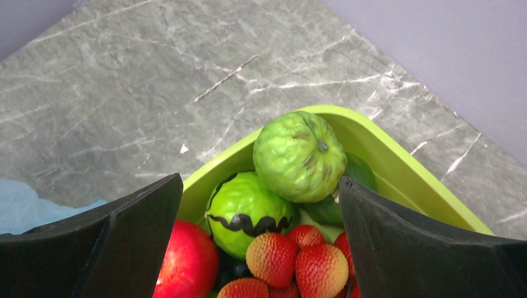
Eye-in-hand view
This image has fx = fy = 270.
[INFO] the red apple @ (191, 261) lateral position vs fingertips: Left: 2.1 in
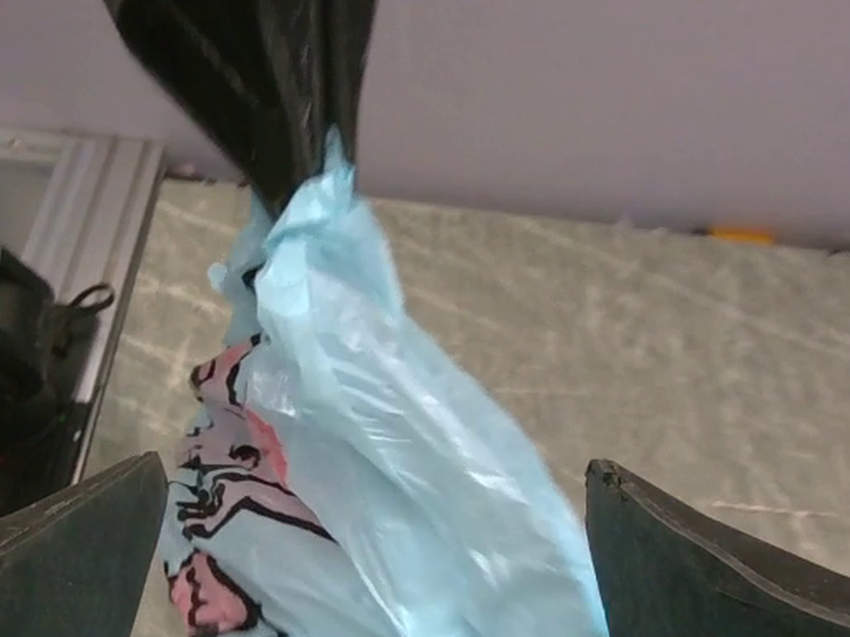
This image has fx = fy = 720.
[INFO] the plastic bag @ (327, 393) lateral position vs fingertips: Left: 0.4 in
